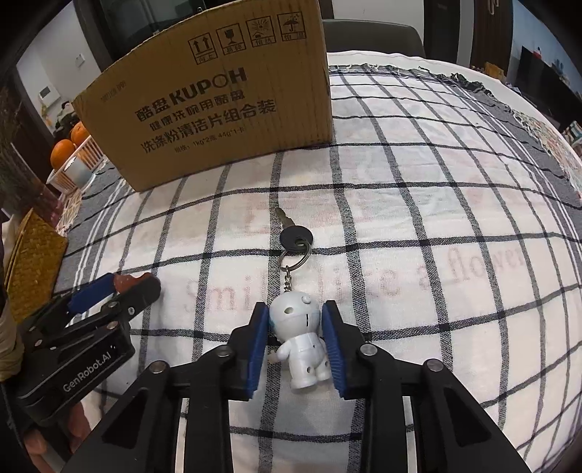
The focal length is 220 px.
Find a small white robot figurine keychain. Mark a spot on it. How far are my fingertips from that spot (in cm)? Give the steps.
Where the fingertips would meet: at (296, 312), depth ≈ 12.9 cm
Small white robot figurine keychain: at (295, 316), depth ≈ 10.6 cm
Ahead = object depth - fingertip depth = 10.6 - 12.9 = -2.3 cm
Right of the fingertips ≈ 0.0 cm
Down from the fingertips ≈ -0.5 cm
Straight-line distance = √(ahead² + right² + down²) = √((-2.3)² + 0.0² + (-0.5)²) = 2.4 cm
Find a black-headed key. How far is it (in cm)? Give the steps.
Location: (291, 238)
Edge pixels: (280, 243), (295, 224)
Apparent size = √((295 - 280)² + (243 - 224)²) = 24 px
Real size ≈ 1.7 cm
Depth = focal length × real size / apparent size = 220 × 1.7 / 24 = 15.6 cm
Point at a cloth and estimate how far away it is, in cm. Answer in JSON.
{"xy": [443, 221], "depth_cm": 14.2}
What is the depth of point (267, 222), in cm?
16.5
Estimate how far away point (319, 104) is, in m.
0.157
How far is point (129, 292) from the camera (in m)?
0.114
